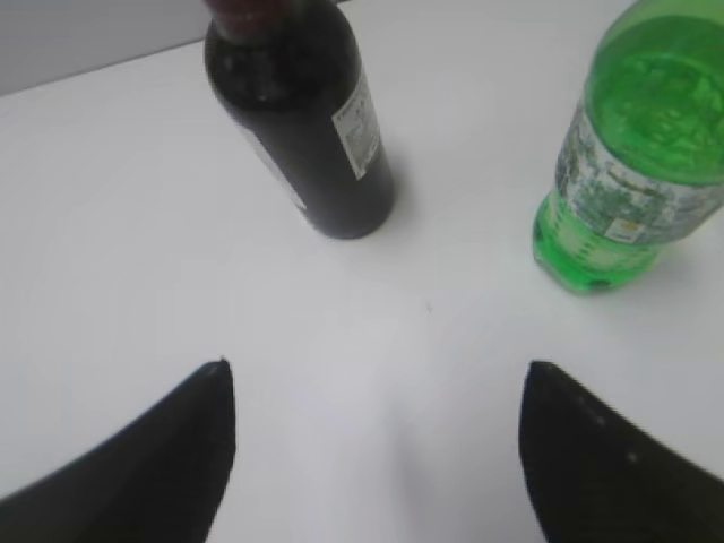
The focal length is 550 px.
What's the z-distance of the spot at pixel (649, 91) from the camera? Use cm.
About 15.9 cm
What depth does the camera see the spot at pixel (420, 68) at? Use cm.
About 37.2 cm
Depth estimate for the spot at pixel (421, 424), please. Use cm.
About 29.7 cm
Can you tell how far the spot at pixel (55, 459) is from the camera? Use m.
About 0.323 m
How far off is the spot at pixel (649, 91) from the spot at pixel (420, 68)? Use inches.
About 9.1 in
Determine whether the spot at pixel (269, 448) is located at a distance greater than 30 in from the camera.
No
